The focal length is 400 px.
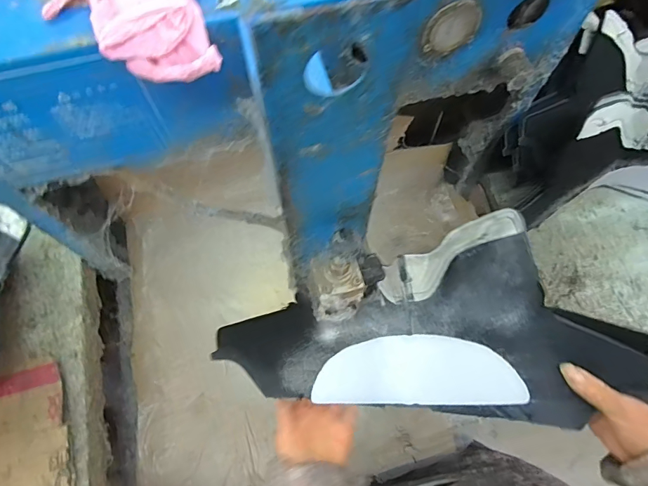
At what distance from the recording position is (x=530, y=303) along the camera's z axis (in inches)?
16.07

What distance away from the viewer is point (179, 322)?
0.67 metres

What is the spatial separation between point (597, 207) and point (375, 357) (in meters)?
0.49

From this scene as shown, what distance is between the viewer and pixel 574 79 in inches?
22.35

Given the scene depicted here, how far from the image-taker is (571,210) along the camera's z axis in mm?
674

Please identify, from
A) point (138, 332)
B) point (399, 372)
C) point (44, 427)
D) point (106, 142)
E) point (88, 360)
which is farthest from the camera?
point (138, 332)

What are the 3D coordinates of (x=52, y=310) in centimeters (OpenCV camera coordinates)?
(-41.0, 10.2, 58.2)

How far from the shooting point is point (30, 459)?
49.5 cm

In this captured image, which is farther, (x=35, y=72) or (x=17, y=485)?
(x=17, y=485)

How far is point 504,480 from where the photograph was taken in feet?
1.74

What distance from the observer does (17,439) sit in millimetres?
503

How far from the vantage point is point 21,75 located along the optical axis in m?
0.32

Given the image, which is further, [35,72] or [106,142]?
[106,142]

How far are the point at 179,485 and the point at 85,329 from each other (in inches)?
10.45

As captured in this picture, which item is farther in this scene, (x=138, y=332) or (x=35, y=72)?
(x=138, y=332)

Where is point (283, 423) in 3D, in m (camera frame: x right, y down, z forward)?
(-0.046, 0.199, 0.436)

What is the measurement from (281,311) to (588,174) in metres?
0.49

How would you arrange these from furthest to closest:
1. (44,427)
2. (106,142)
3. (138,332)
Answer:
(138,332) > (44,427) > (106,142)

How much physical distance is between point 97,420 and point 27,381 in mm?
111

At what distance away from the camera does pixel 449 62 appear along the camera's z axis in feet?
1.43

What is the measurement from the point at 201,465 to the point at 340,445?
0.27 metres

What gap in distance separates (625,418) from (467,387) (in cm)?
12.9

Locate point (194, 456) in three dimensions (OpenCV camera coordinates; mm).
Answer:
(-195, 320, 589)
